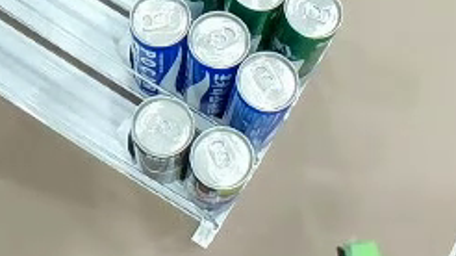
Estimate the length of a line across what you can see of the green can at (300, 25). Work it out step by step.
Real span ~ 4.4 cm
Edges: (283, 17), (329, 40)
Span in pixels = sqrt((329 - 283)**2 + (40 - 17)**2) = 51 px
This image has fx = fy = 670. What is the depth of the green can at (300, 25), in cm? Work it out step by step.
Depth = focal length * real span / span in pixels = 670 * 4.4 / 51 = 57.8 cm
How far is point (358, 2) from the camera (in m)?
0.722
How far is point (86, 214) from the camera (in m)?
0.631
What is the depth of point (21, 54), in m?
0.688
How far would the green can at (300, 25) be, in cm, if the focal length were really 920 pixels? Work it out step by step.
Depth = focal length * real span / span in pixels = 920 * 4.4 / 51 = 79.4 cm
